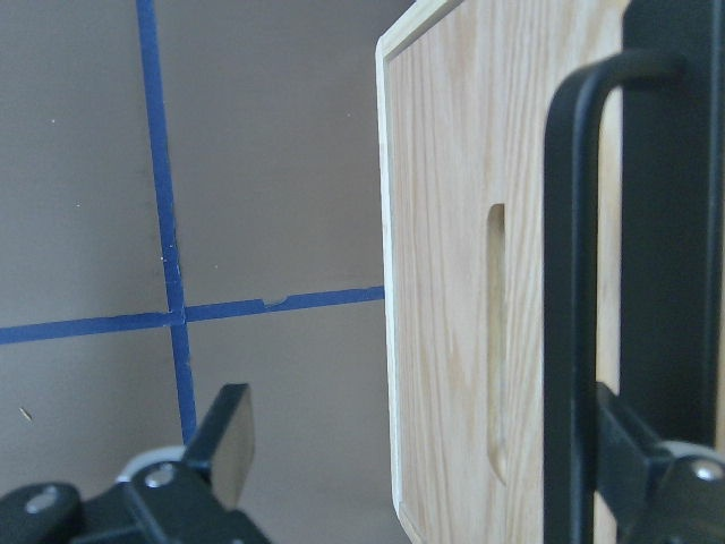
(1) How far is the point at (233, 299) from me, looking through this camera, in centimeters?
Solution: 34cm from the camera.
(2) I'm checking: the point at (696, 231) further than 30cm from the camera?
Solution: no
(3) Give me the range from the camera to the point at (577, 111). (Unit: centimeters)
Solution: Around 12cm.
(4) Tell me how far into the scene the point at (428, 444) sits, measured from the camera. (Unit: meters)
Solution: I'd say 0.31m.
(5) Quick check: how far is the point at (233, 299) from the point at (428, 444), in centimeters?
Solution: It comes to 15cm.
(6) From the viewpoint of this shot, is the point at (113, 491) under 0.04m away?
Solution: no
